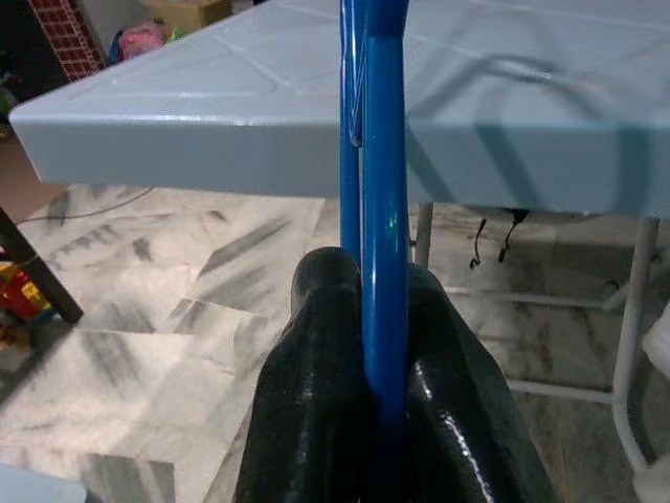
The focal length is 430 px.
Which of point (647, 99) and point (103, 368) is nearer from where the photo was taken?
point (647, 99)

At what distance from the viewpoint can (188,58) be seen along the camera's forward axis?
364mm

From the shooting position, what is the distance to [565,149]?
0.184 meters

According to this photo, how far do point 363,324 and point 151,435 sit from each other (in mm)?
1010

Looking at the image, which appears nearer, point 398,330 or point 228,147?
point 398,330

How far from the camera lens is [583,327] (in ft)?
3.124

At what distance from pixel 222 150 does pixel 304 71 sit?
97 millimetres

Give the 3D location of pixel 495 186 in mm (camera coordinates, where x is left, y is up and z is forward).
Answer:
(-73, 30, 199)

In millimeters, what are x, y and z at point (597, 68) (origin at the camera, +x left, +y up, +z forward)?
(-141, 99, 233)

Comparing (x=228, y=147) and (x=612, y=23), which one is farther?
(x=612, y=23)

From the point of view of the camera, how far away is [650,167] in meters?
0.177

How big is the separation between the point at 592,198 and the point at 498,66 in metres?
0.109

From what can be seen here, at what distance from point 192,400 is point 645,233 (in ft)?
3.035

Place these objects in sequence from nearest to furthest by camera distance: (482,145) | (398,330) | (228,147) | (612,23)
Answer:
(398,330)
(482,145)
(228,147)
(612,23)

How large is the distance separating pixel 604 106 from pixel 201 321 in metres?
1.085

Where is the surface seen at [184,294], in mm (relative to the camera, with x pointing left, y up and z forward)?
(443, -128, 1212)

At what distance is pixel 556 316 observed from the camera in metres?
0.983

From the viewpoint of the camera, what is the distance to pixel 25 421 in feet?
3.156

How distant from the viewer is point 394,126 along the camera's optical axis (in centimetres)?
6.7

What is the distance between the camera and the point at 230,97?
0.829 ft

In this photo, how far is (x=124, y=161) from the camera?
0.834 feet

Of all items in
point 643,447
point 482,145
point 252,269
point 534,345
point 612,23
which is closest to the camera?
point 482,145

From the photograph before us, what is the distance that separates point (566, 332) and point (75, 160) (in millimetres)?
988
